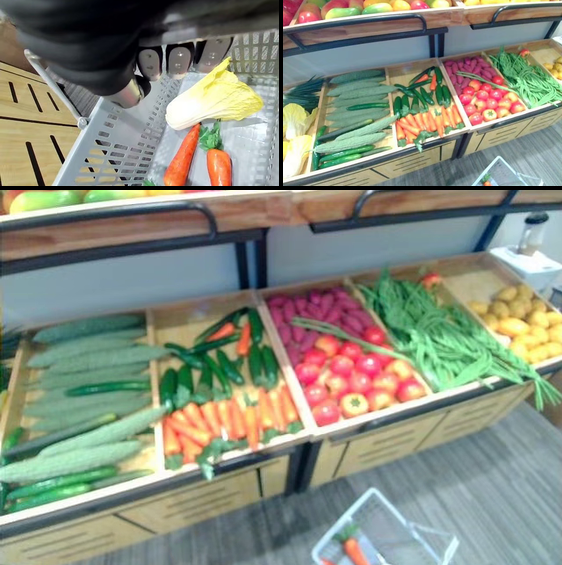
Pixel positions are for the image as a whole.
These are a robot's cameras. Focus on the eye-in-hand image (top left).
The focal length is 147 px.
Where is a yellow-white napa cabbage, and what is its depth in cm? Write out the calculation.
Location: (214, 100)
Endpoints: (187, 127), (244, 83)
Span in pixels = √((244 - 187)² + (127 - 83)²) = 72 px
Physical span ≈ 13.6 cm
Distance from the camera = focal length × physical span / span in pixels = 147 × 13.6 / 72 = 27.8 cm
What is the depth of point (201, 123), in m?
0.305
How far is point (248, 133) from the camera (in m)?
0.269
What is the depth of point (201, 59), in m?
0.094
